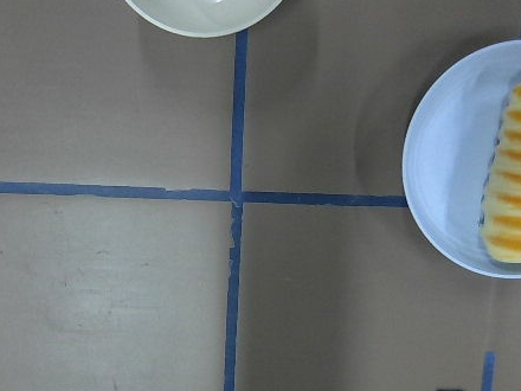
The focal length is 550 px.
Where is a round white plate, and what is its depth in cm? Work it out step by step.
Pixel: (449, 147)
Opposite edges: (499, 44), (499, 276)
Span in the image = 276 - 44 = 232 px
True span ≈ 19.6 cm
Distance = focal length * true span / span in the image = 550 * 19.6 / 232 = 46.5 cm
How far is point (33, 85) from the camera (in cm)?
47.4
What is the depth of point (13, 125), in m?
0.478
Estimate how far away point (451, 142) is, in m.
0.481
